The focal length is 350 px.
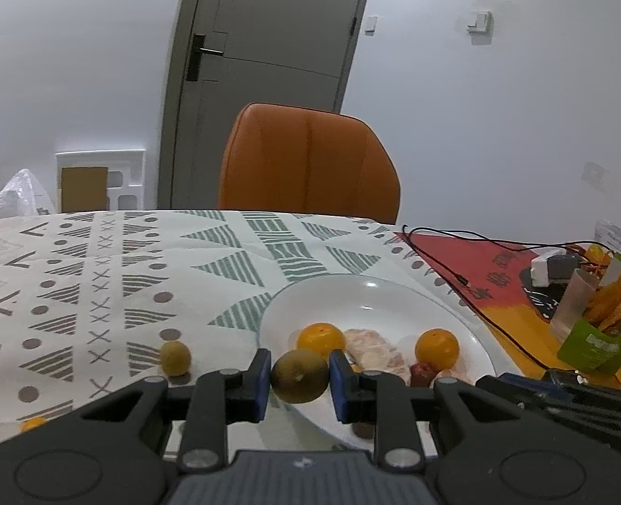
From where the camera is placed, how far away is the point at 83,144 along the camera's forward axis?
133.1 cm

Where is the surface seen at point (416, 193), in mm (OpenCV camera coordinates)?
(404, -230, 1269)

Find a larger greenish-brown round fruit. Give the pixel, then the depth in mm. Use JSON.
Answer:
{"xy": [300, 376], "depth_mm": 121}

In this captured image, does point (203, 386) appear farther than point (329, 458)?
Yes

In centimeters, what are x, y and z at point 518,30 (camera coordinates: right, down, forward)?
(63.2, -68.7, 74.2)

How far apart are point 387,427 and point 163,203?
176.3 cm

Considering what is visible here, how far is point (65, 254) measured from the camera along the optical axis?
334mm

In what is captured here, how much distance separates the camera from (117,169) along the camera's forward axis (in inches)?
56.69

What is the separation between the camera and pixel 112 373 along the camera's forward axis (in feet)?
0.721

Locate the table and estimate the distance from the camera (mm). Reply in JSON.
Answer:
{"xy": [73, 262], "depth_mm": 324}

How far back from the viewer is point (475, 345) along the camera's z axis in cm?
29.2

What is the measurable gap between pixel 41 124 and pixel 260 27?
1146mm

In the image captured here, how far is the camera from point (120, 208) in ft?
4.955

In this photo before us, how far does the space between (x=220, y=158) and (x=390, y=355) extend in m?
1.566

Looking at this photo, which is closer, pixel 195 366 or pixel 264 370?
pixel 264 370

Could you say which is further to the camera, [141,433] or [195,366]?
[195,366]

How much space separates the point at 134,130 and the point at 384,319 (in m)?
1.550

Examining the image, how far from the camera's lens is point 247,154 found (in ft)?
2.290

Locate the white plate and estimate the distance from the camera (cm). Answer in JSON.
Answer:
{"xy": [380, 290], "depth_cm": 34.7}

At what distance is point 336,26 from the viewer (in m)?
1.508
